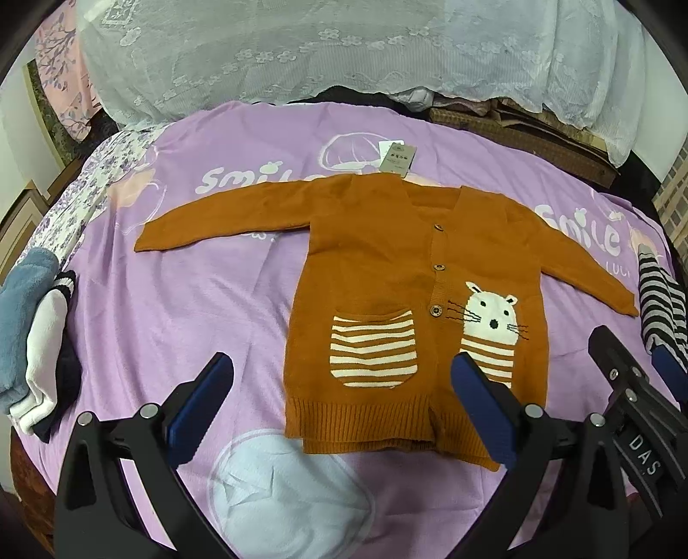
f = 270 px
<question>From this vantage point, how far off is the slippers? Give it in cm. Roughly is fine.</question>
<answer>Not in this picture.</answer>
<question>The paper tag or pixel [446, 389], which one's closer?</question>
<answer>Pixel [446, 389].</answer>
<question>What's the straight distance from pixel [489, 303] over to the purple bedspread located at [180, 309]? Give it in cm. Roughly is fine.</question>
<answer>35 centimetres.</answer>
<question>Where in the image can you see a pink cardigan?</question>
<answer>Not in this picture.</answer>
<question>distance from camera to pixel [533, 429]? Give it in cm. Roughly is fine.</question>
<answer>5 centimetres.</answer>
<question>please estimate depth for the orange knit cardigan located at [386, 266]
Give it in cm. Roughly is fine.</question>
<answer>30 centimetres.</answer>
<question>Work out how far the striped pocket located at [373, 348] is from the camera's viewpoint. Give it in cm. Roughly is fine.</question>
<answer>25 centimetres.</answer>
